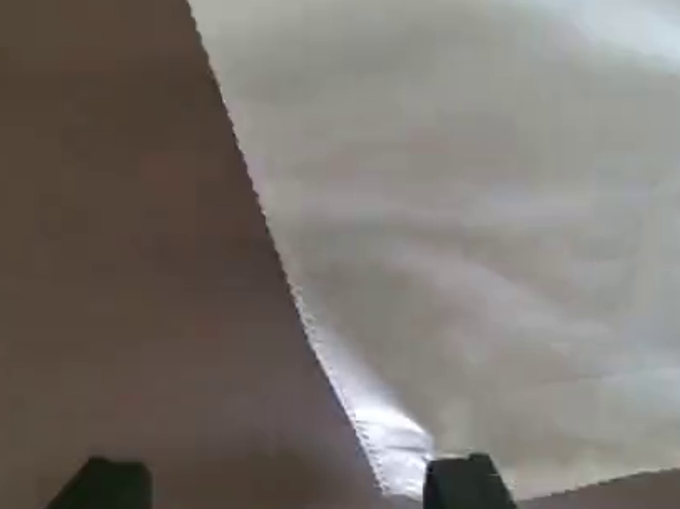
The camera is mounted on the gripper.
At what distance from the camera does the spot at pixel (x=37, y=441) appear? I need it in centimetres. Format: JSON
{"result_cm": 39.7}
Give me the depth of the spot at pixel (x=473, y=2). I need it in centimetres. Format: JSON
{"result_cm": 26.0}
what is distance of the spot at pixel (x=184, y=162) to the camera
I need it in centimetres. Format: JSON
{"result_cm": 30.1}
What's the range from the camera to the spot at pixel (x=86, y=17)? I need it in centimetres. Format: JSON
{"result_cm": 27.0}
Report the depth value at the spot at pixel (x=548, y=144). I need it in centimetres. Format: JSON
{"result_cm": 28.7}
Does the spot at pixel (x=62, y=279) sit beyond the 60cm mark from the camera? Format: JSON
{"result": false}
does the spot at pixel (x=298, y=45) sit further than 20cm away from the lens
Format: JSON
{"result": true}
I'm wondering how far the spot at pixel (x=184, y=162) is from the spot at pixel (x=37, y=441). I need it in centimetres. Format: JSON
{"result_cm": 22.0}
